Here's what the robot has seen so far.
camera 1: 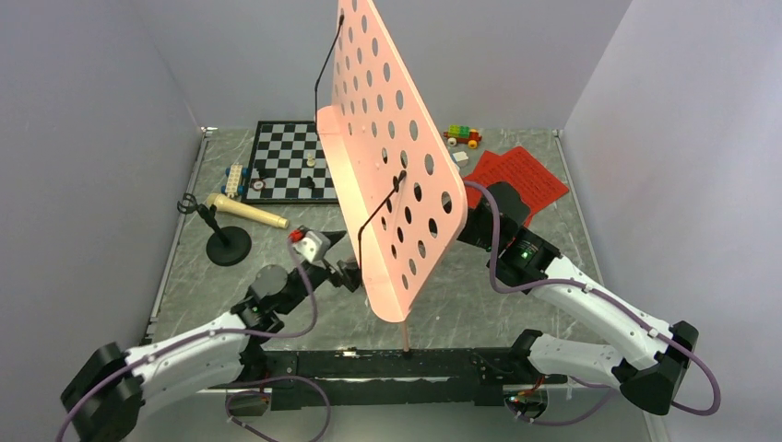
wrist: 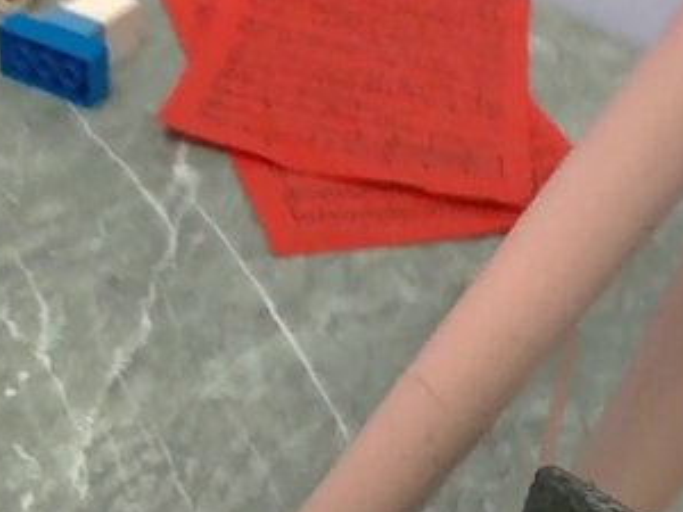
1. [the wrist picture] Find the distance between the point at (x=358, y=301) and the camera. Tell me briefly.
0.470 m.
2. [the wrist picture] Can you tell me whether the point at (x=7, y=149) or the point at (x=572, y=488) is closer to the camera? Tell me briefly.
The point at (x=572, y=488) is in front.
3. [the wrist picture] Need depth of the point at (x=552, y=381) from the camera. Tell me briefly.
Roughly 0.450 m from the viewpoint.
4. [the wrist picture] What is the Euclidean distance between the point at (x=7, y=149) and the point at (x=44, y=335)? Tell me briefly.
Close to 0.144 m.
